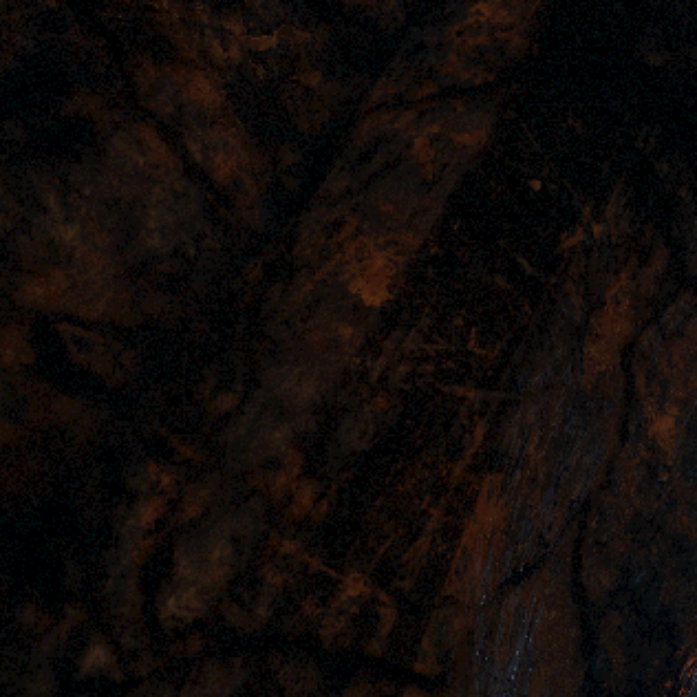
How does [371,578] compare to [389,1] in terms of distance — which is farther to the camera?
[389,1]

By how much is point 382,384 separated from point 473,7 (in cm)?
199

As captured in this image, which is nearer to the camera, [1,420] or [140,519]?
[140,519]

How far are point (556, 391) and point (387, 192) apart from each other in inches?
45.9

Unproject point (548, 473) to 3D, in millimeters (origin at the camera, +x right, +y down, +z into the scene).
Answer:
(934, 570, 3206)

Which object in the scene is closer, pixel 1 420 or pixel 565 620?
pixel 1 420

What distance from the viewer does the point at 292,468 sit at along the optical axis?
2.53 metres

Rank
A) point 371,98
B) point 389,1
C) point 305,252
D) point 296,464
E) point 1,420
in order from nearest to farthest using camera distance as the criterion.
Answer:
point 296,464 < point 305,252 < point 1,420 < point 371,98 < point 389,1

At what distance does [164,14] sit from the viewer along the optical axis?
3278 millimetres

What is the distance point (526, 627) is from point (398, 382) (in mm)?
1580

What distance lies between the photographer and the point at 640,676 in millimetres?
4282

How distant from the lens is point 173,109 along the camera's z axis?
135 inches

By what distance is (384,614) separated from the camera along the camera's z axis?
2507 mm

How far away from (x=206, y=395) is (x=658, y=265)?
2.30 metres

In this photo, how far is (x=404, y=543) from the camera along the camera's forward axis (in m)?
2.59

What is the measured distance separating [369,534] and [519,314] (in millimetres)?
1046

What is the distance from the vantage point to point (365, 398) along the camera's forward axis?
259 centimetres

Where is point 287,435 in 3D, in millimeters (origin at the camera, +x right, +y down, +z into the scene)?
(-189, 291, 2518)

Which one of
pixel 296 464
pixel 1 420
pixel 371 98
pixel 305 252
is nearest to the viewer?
pixel 296 464

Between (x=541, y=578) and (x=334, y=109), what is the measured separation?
2617 millimetres

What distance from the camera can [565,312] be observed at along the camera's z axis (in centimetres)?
304

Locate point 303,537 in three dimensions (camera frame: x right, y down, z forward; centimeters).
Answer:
(-14, 64, 255)

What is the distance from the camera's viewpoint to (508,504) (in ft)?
9.61
